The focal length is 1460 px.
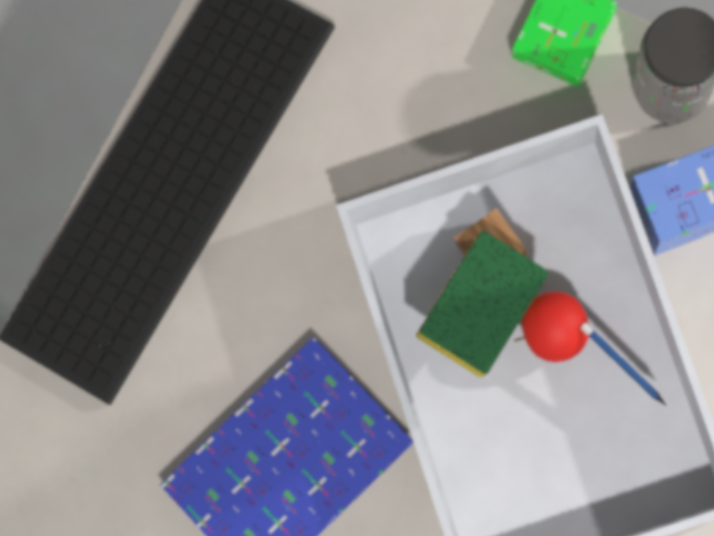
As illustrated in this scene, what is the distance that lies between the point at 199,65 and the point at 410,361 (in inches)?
14.29

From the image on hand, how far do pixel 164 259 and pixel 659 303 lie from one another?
18.82 inches

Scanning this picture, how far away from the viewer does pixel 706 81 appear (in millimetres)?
1294

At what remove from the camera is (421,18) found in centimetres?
145.8

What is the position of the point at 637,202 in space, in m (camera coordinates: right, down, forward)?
(0.264, -0.062, 1.365)

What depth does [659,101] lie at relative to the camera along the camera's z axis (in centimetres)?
134.4

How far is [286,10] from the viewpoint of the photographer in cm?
146.0

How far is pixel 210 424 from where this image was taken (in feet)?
4.66

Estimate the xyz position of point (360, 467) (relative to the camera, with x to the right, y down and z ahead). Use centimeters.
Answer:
(0.3, 18.8, 137.5)

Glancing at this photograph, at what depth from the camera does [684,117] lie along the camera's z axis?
1.38 metres

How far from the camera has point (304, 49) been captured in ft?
4.76

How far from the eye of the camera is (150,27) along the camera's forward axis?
2.45 meters

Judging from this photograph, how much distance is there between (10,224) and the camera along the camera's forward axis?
242.4cm

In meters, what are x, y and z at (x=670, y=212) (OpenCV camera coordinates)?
(0.285, -0.051, 1.319)
